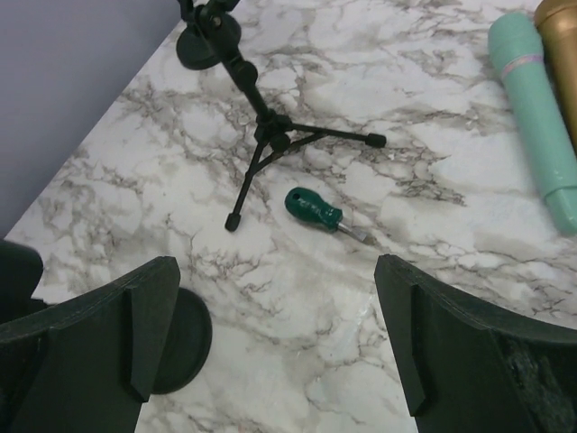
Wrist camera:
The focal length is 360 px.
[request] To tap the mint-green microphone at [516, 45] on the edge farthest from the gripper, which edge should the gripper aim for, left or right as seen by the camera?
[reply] right
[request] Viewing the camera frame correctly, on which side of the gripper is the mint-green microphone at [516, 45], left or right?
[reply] right
